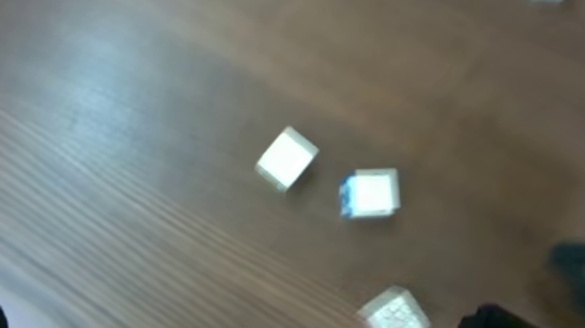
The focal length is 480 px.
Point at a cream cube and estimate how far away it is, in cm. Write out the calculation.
Location: (286, 161)
Edge pixels: (270, 145), (303, 172)
Apparent span = √((303 - 270)² + (172 - 145)²) = 43 px
True span ≈ 3.0 cm
Distance = focal length · true span / apparent span = 480 · 3.0 / 43 = 33.5 cm
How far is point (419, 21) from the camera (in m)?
0.396
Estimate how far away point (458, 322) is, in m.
0.354
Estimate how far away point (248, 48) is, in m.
0.385
